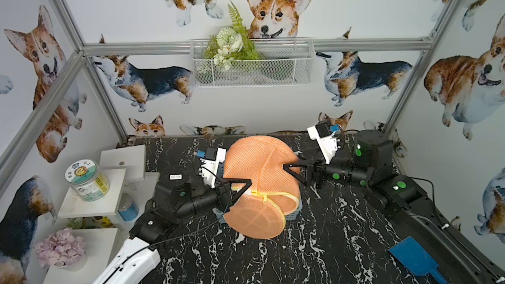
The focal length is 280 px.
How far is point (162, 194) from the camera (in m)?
0.518
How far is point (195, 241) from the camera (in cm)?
93.0
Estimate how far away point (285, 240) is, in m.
0.929
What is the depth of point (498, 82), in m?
0.738
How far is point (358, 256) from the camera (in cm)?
88.8
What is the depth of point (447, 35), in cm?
90.0
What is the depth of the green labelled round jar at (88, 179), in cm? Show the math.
Real span ≈ 8.7 cm
Opposite edges: (75, 191), (100, 167)
Apparent span = √((100 - 75)² + (191 - 167)²) = 35 px
Distance = focal length · real span / apparent span = 280 · 8.7 / 35 = 69.6 cm
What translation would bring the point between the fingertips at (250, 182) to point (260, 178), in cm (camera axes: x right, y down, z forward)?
2.5, -0.8, 0.1
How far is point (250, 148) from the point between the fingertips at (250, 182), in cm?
8.7
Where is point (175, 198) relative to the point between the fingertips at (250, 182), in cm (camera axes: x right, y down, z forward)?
-14.8, 2.0, -14.2
